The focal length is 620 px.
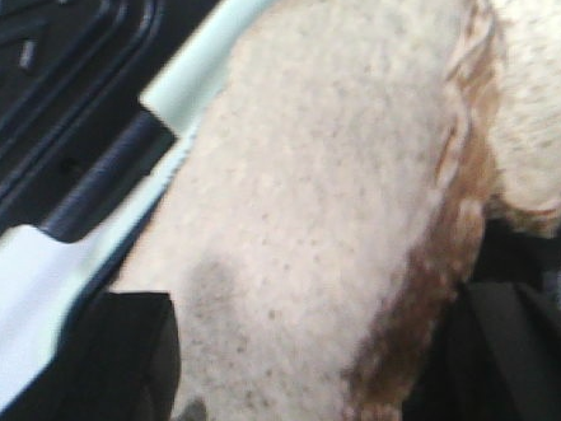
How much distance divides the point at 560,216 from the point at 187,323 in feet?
0.31

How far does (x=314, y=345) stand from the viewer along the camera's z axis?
0.14 metres

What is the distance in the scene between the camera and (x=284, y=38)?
174 mm

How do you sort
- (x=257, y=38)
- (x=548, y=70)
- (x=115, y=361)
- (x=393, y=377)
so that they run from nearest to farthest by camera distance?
1. (x=115, y=361)
2. (x=393, y=377)
3. (x=548, y=70)
4. (x=257, y=38)

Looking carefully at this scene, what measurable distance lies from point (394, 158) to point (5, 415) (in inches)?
3.83

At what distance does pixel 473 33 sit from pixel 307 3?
0.162 feet

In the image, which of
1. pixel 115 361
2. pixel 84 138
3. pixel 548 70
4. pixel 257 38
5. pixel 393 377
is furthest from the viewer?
pixel 84 138

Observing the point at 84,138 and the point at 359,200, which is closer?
the point at 359,200

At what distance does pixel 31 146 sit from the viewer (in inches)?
7.78

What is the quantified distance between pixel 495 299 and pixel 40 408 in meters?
0.07

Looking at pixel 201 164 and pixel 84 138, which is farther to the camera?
pixel 84 138

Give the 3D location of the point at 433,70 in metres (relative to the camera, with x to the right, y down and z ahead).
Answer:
(0.038, -0.034, 0.151)

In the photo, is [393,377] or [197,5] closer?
[393,377]

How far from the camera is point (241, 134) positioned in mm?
172

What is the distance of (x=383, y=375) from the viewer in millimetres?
135

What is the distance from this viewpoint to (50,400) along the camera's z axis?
0.277 ft

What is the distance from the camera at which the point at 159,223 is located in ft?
0.57

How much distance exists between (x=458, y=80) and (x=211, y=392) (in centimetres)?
9.4

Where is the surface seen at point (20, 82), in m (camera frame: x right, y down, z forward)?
(-0.078, -0.039, 0.190)

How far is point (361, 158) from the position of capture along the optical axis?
151mm

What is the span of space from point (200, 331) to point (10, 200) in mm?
84

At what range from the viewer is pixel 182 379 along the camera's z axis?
0.506 ft

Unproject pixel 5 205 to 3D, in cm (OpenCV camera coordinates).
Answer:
(-8.5, -0.2, 19.9)
